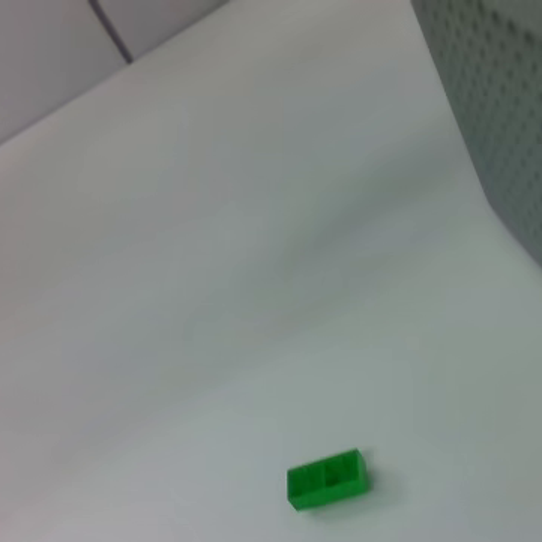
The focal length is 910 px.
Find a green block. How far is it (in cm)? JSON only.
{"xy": [326, 478], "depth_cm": 36.9}
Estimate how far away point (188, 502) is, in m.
0.406
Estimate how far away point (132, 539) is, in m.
0.405
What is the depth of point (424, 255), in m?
0.449
